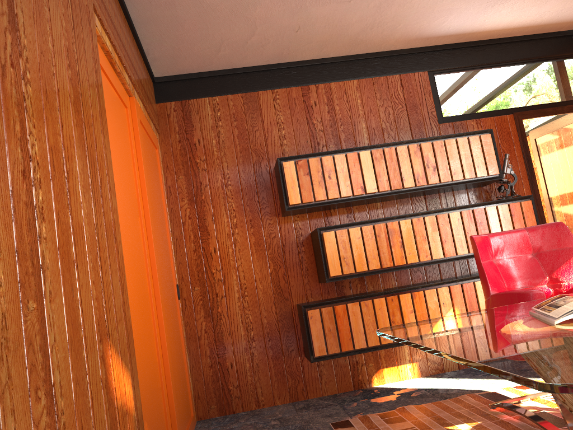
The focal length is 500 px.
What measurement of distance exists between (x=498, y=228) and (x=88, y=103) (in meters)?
2.97

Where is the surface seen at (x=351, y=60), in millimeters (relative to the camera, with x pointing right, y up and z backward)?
(524, 1254, -4023)

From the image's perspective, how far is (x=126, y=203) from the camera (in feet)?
7.89

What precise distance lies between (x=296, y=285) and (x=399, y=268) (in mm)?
772

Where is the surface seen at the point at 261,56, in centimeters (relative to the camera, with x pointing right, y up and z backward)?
(-19, 121, -379)

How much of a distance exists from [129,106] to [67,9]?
48.6 inches

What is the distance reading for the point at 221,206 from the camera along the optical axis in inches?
148

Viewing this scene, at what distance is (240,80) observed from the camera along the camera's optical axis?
392 centimetres

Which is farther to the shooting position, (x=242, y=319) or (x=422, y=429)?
(x=242, y=319)

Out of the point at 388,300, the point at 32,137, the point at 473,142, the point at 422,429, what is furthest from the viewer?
the point at 473,142

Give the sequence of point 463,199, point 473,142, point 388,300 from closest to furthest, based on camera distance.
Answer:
point 388,300 → point 473,142 → point 463,199

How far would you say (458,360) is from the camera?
119cm

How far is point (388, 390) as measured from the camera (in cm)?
350

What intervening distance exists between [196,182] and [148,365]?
172cm

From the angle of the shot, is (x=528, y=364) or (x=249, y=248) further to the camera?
(x=249, y=248)

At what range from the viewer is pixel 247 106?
3899mm

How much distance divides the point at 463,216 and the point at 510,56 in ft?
5.19

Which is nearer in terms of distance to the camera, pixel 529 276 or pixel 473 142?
pixel 529 276

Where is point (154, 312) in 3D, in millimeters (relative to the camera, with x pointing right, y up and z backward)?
(-706, -523, -2658)

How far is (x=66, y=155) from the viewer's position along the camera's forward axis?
1385mm

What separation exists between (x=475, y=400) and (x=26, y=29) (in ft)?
9.52

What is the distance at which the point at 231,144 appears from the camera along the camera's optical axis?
384 cm

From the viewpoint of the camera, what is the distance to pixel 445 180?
3633mm
